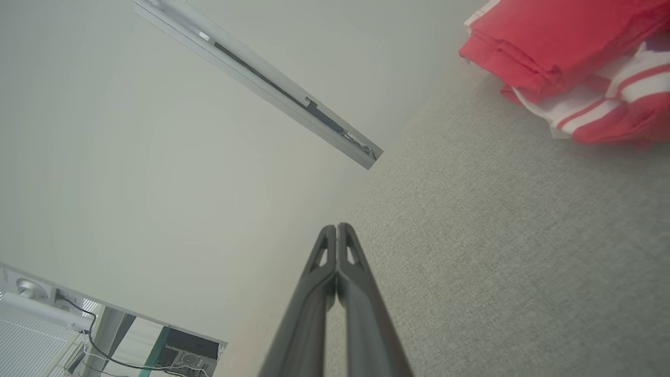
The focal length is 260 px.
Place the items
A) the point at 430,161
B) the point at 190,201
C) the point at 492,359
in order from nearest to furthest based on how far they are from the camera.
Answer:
1. the point at 492,359
2. the point at 430,161
3. the point at 190,201

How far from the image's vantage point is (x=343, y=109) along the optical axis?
668 millimetres

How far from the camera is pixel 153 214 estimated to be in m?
0.78

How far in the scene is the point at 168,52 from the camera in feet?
1.91

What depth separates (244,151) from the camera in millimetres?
704

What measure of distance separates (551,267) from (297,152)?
63.8 cm

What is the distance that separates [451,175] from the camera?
0.835ft

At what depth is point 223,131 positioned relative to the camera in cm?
67.5

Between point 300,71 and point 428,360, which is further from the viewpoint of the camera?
point 300,71

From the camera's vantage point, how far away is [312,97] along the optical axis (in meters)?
0.65

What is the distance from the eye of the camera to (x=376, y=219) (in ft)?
1.09

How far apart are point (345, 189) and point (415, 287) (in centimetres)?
56.2

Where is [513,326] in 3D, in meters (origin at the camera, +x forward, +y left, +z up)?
(0.149, -0.105, -0.069)

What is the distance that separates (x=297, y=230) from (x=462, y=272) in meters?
0.68

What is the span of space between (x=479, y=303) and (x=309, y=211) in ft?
2.15

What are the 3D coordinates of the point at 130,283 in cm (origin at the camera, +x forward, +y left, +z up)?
(91.6, 74.3, -26.7)

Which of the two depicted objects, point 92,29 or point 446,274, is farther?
point 92,29

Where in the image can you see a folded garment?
(576,63)
